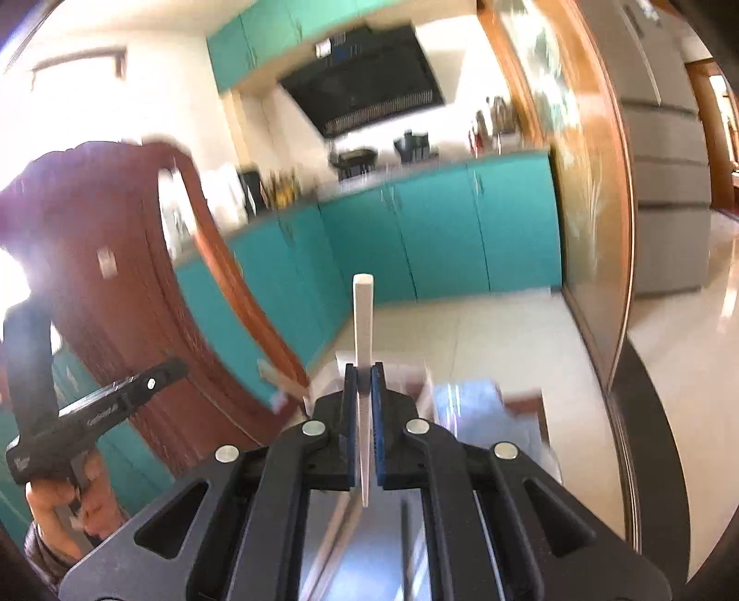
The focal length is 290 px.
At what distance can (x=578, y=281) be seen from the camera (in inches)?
39.79

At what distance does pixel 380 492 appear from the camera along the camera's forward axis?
32.3 centimetres

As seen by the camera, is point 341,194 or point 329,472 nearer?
point 329,472

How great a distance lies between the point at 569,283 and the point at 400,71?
148.7cm

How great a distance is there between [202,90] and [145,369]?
199.5 centimetres

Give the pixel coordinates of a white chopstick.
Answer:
[361, 318]

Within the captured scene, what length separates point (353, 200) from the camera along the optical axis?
144.3cm

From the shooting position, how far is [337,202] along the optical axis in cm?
147.3

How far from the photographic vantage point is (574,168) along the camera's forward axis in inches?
30.78

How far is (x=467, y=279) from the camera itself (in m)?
1.444

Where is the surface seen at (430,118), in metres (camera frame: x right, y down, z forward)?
(0.407, -1.152, 1.508)

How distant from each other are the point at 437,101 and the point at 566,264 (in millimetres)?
1209

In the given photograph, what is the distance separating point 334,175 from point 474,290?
4.079 ft

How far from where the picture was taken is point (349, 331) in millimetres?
1612

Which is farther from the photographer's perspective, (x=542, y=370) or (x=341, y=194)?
(x=341, y=194)

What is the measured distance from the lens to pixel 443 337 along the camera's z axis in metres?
1.326

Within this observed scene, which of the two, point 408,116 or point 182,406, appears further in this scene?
point 408,116

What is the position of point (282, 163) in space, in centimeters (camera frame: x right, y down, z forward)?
(-65.5, -106.1, 197.0)
